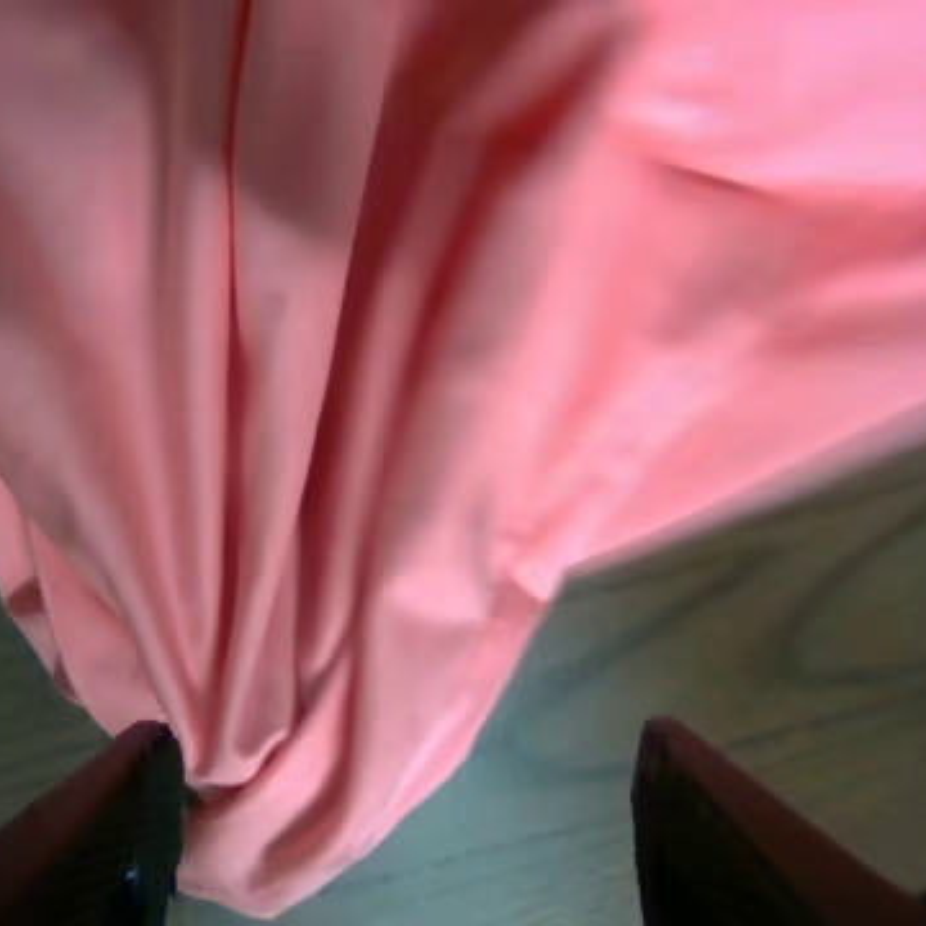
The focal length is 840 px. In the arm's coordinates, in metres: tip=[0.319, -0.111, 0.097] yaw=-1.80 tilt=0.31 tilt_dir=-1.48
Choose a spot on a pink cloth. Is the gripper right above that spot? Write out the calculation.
Pink cloth: at (387, 297)
Spot straight below the gripper: (283, 528)
Error right in the picture ≈ 0.026 m
Error up in the picture ≈ 0.038 m
Picture right, in the arm's axes = (cos(yaw), sin(yaw)) = (cos(-1.80), sin(-1.80)) = (-0.227, -0.974)
Picture up, in the arm's axes = (-sin(yaw), cos(yaw)) = (0.974, -0.227)
Move = error right × picture right + error up × picture up = 0.026 × (-0.227, -0.974) + 0.038 × (0.974, -0.227) = (0.031, -0.034) m
New position = tip + move = (0.319, -0.111) + (0.031, -0.034) = (0.350, -0.145) m
Length of the move = √(0.031² + (-0.034)²) = 0.046 m
Lined up (within 0.02 m)? 0.046 ≥ 0.02, so no
